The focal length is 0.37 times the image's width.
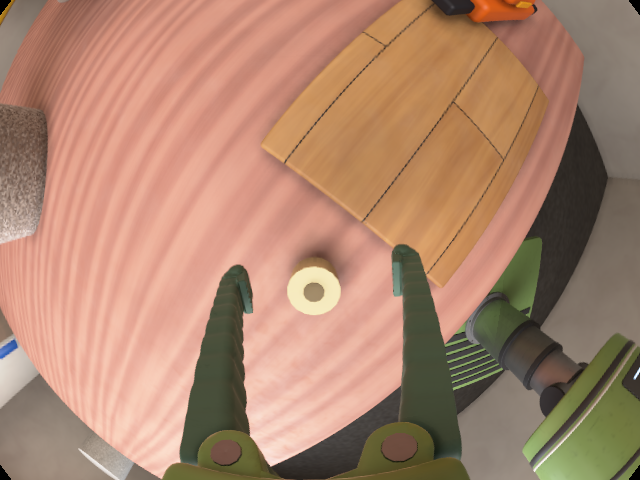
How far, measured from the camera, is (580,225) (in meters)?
1.084

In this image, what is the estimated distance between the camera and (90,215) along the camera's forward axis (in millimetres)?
320

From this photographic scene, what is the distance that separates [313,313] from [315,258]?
77 mm

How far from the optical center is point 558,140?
0.963 ft

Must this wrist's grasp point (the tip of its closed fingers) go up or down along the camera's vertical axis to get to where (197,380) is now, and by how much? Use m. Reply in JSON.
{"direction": "down", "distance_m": 0.024}

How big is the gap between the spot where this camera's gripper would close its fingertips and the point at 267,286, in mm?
147

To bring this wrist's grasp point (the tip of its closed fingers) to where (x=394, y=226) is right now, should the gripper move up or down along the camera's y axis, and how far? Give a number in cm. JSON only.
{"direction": "up", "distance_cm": 5.2}

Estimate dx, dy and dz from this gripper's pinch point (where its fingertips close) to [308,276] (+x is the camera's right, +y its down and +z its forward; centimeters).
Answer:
(-1.5, 1.3, 6.6)

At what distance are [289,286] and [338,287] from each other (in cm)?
6.4

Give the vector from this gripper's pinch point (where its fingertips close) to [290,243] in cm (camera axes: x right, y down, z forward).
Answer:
(-4.3, -2.9, 10.4)

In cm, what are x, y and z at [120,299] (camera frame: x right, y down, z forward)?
(-41.7, 12.4, 35.7)

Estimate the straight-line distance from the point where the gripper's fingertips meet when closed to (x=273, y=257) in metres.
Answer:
0.128

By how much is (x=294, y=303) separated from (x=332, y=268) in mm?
71

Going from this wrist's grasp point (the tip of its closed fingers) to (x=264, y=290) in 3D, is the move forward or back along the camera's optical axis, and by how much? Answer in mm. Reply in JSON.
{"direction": "forward", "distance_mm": 119}

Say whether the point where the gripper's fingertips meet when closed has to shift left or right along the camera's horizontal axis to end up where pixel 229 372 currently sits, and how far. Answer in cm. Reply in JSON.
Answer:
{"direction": "left", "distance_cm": 3.9}

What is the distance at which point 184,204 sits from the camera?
321mm

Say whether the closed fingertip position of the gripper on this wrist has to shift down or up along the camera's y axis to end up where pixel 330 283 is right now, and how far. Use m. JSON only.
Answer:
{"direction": "down", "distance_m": 0.022}

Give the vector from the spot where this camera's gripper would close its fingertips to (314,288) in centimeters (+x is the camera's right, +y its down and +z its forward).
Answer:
(-0.7, 2.9, 6.7)

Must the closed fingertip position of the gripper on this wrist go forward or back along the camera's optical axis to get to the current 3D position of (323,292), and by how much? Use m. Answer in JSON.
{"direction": "forward", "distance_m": 0.068}

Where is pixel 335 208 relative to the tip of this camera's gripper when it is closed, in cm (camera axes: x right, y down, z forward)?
(2.1, -7.8, 9.5)
